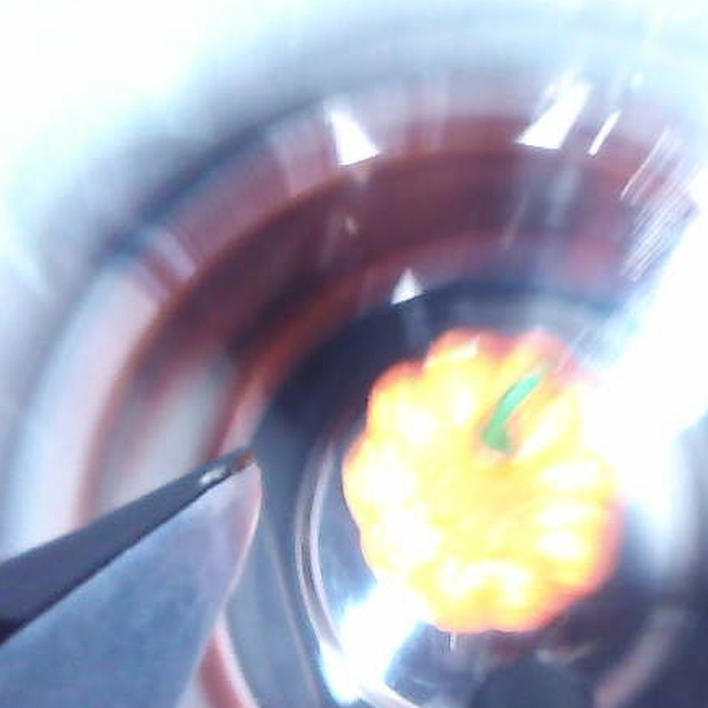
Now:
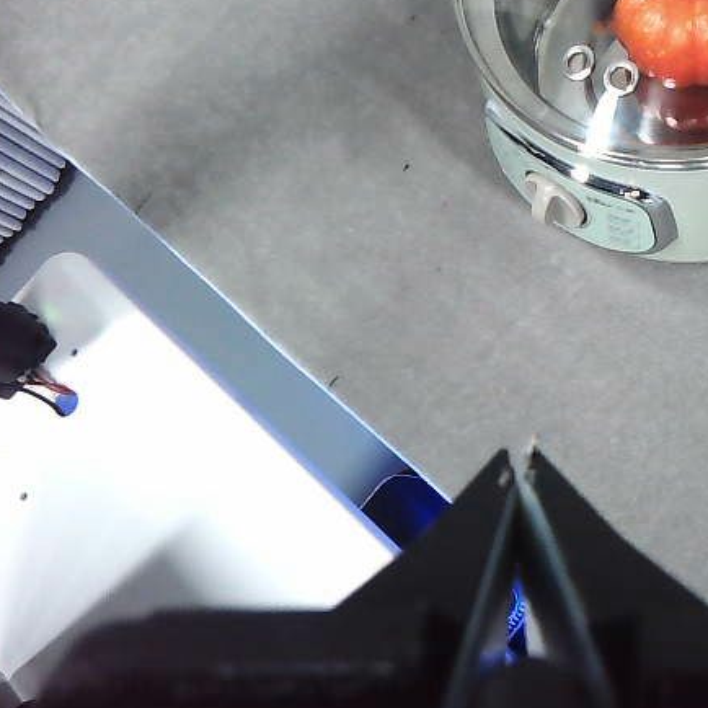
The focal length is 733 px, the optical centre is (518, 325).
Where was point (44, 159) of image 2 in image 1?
out of view
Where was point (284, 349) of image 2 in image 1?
out of view
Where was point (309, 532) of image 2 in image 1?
out of view
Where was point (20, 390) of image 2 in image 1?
out of view
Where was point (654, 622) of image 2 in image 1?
on the gripper
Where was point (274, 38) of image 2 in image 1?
out of view
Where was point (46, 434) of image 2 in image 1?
out of view
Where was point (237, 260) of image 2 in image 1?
out of view
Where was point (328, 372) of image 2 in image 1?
out of view
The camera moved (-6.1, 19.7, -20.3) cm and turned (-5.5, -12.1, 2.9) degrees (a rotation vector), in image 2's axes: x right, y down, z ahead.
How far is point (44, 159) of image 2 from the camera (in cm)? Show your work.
Same point in image 1: out of view, so can't triangulate
Estimated depth ~ 151.5 cm
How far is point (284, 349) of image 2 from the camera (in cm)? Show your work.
Same point in image 1: out of view, so can't triangulate
Estimated depth ~ 50.0 cm
